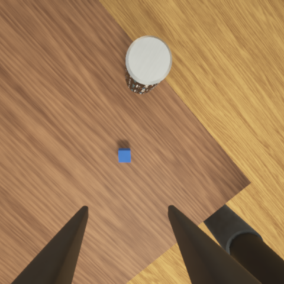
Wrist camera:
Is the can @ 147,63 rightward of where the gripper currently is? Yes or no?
Yes

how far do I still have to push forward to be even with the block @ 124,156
22.6 centimeters more.

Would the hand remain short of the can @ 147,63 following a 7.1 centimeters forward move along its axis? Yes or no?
Yes

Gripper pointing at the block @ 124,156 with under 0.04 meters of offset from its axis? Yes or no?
Yes

